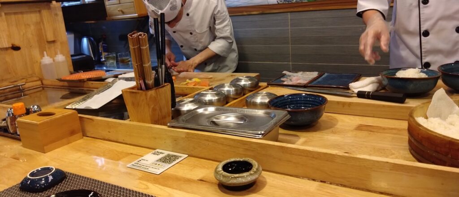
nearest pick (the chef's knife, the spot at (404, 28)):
The chef's knife
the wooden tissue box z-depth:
1.46m
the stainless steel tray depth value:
1.41m
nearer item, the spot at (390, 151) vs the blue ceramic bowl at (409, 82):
The spot at (390, 151)
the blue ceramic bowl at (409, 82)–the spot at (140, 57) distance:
0.81m
